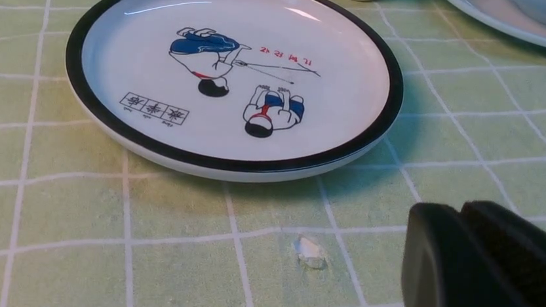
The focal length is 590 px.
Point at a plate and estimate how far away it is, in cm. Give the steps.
Pixel: (234, 77)
Opposite edges: (66, 54), (401, 102)
Size in pixels = sqrt((401 - 66)^2 + (102 - 54)^2) = 338 px
Real size ≈ 18.2 cm
Distance from the camera = focal length * real size / size in pixels = 590 * 18.2 / 338 = 31.8 cm
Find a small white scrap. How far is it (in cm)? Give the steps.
Pixel: (310, 250)
Opposite edges: (293, 245), (326, 261)
Size in pixels = sqrt((326 - 293)^2 + (261 - 245)^2) = 37 px
Real size ≈ 1.6 cm
Distance from the camera = focal length * real size / size in pixels = 590 * 1.6 / 37 = 25.5 cm
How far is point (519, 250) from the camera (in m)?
0.097
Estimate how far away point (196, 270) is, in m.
0.248
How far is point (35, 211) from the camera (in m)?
0.262
